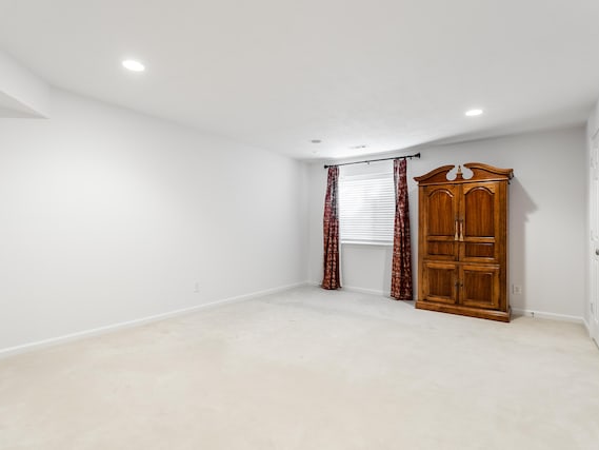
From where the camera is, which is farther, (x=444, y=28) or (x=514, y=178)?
(x=514, y=178)

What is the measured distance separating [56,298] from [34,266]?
0.37 m

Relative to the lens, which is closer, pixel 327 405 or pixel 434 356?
pixel 327 405

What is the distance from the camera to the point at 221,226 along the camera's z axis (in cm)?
499

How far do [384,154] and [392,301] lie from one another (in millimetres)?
2392

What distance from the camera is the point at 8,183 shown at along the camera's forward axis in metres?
2.97

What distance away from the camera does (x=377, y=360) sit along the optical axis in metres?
3.04

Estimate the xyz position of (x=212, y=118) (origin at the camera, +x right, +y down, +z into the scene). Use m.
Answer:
(-1.02, -1.24, 4.10)

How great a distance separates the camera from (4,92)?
2.57 metres

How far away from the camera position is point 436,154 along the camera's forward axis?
5405 millimetres

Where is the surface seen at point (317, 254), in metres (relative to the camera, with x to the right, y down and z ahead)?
(0.33, 0.55, 6.72)

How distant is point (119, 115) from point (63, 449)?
311 centimetres

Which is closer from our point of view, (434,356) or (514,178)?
(434,356)

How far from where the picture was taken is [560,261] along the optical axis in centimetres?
455

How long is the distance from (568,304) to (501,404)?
2947 millimetres

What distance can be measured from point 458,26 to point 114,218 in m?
3.49

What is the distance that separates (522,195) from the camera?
4754 mm

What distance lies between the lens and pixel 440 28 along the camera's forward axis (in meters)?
2.26

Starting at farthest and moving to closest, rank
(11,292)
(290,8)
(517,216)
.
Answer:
1. (517,216)
2. (11,292)
3. (290,8)

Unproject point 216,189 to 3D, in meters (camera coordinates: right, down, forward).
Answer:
(-1.16, -0.50, 4.91)

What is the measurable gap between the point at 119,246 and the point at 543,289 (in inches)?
202

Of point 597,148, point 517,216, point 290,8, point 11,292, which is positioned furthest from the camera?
point 517,216

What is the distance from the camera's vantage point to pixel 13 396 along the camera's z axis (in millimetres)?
2280
